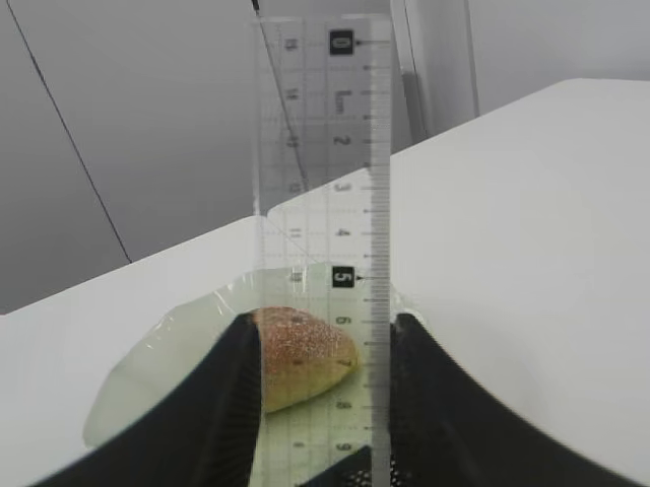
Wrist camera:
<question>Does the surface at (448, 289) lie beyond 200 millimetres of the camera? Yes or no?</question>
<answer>yes</answer>
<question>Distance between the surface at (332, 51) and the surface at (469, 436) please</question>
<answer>8.3 centimetres</answer>
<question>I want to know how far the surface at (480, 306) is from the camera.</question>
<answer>40.5 centimetres</answer>
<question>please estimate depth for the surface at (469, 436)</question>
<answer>7.0 centimetres</answer>
